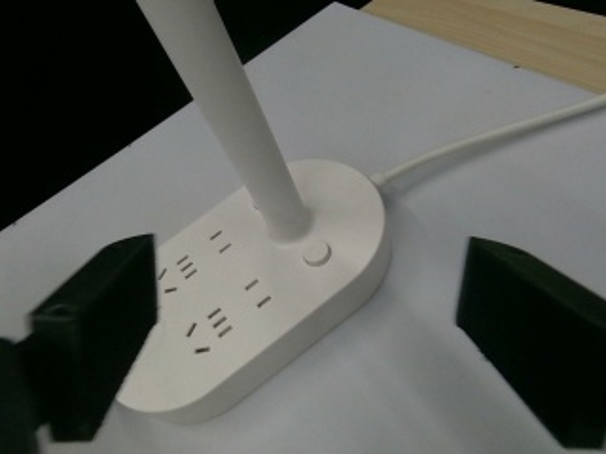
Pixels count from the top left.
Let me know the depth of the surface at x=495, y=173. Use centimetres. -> 25.3 cm
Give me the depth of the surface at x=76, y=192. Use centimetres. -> 36.2 cm
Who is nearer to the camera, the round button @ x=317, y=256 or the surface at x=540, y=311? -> The surface at x=540, y=311
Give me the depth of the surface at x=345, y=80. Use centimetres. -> 34.3 cm
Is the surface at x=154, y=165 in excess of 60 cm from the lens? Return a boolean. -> False
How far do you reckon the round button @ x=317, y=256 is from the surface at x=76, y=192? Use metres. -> 0.266 m
